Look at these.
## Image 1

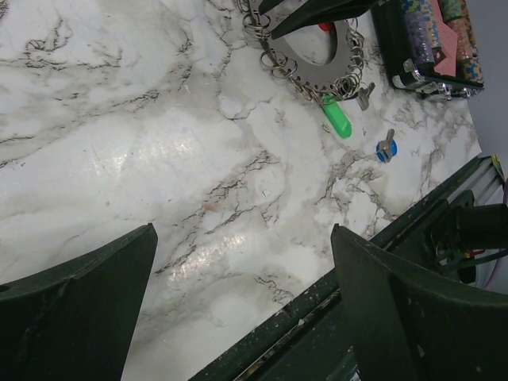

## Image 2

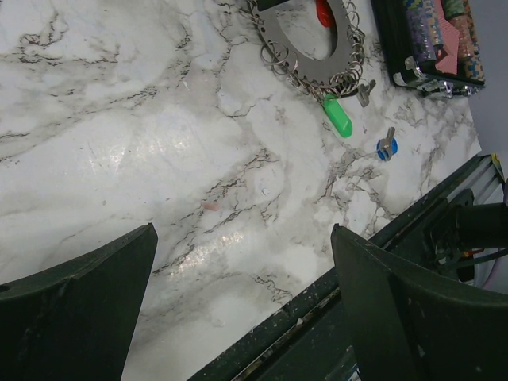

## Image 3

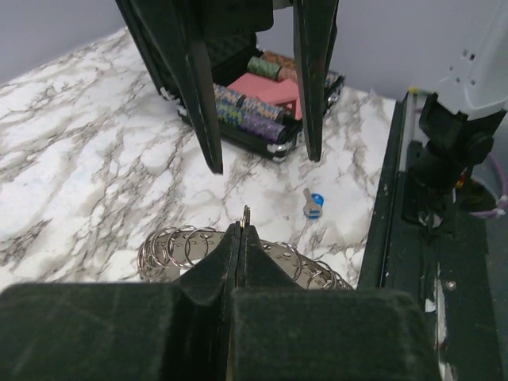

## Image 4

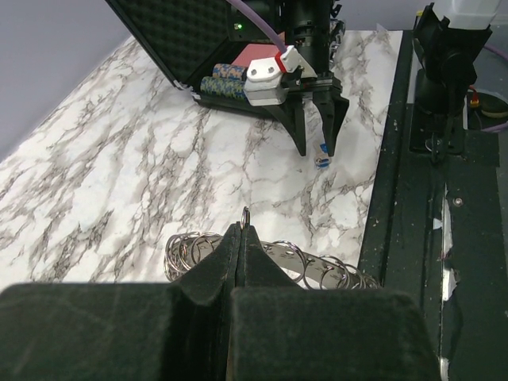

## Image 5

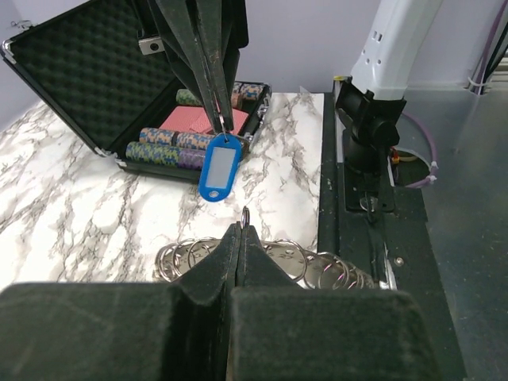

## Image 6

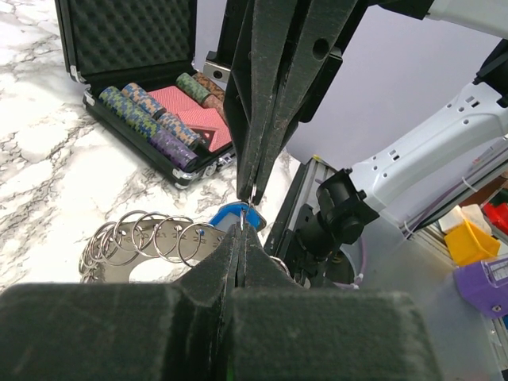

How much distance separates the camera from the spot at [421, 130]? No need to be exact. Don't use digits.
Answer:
forty centimetres
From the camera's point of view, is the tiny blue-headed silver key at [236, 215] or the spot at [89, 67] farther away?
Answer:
the spot at [89, 67]
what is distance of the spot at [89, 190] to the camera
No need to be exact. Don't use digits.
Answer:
thirty-nine centimetres
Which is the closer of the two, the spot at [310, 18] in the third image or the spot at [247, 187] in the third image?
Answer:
the spot at [310, 18] in the third image
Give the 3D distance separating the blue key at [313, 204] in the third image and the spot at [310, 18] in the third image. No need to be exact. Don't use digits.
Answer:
thirty-four centimetres
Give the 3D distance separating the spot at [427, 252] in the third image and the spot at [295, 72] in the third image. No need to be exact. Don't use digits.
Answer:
forty-one centimetres
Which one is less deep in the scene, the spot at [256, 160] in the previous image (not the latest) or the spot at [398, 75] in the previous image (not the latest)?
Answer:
the spot at [398, 75] in the previous image (not the latest)
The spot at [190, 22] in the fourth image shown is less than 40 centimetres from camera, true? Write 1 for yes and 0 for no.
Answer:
0
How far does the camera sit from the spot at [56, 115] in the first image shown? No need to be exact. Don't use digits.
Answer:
sixteen centimetres
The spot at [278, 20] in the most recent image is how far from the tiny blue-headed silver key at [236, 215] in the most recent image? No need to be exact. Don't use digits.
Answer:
nine centimetres
